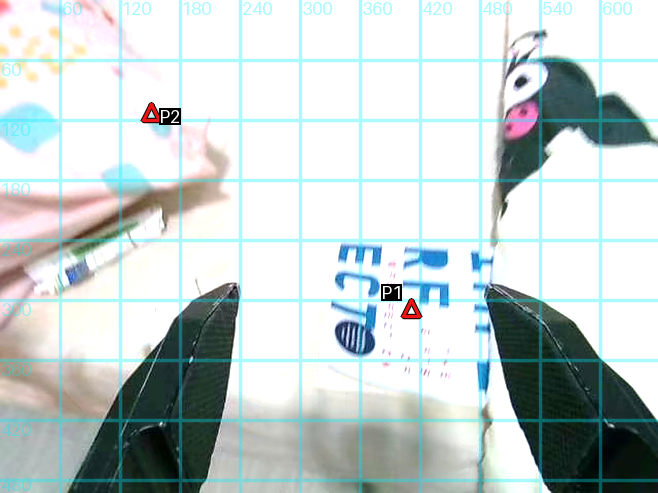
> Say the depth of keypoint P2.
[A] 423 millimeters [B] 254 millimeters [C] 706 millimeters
[A]
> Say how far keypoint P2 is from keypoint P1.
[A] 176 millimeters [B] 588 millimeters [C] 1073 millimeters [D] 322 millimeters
[D]
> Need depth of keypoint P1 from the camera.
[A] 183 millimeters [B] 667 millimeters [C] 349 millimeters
[C]
